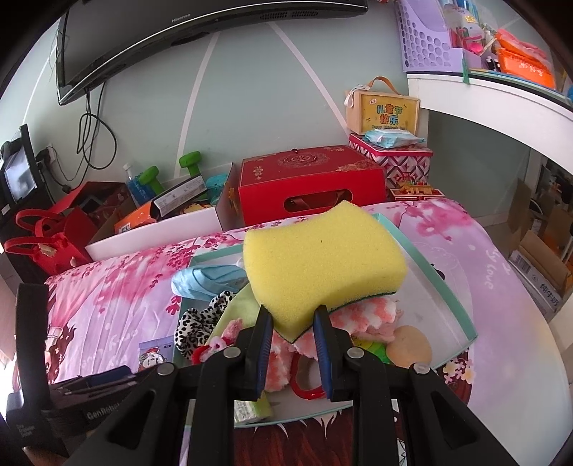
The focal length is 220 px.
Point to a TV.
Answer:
[178,32]

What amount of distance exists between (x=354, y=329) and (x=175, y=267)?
1.015ft

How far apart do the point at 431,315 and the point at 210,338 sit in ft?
0.768

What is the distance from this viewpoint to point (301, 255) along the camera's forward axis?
0.431 ft

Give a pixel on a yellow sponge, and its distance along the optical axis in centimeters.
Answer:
(322, 261), 12.7 centimeters

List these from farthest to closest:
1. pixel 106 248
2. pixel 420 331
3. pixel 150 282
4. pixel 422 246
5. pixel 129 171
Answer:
1. pixel 129 171
2. pixel 106 248
3. pixel 150 282
4. pixel 422 246
5. pixel 420 331

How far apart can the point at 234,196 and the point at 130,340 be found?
16.82 inches

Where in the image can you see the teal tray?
(439, 286)

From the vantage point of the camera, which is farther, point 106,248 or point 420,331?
point 106,248

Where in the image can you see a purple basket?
(425, 39)

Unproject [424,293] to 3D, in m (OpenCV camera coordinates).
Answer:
(0.162, 0.048, 0.227)

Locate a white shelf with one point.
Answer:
(501,96)

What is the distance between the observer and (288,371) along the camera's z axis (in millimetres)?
170

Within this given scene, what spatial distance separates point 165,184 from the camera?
63.7 centimetres

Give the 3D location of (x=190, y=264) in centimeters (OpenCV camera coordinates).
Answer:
(-14.2, 1.7, 29.3)

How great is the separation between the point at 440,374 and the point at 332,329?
0.160 meters

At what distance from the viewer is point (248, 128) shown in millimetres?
583

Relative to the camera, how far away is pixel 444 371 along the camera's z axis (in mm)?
152

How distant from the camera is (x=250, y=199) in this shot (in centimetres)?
44.9

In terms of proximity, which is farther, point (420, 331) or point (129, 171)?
point (129, 171)

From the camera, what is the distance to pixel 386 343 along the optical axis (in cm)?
17.0

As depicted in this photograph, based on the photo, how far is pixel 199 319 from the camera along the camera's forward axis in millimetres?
200

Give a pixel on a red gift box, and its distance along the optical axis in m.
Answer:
(307,182), 0.451 m
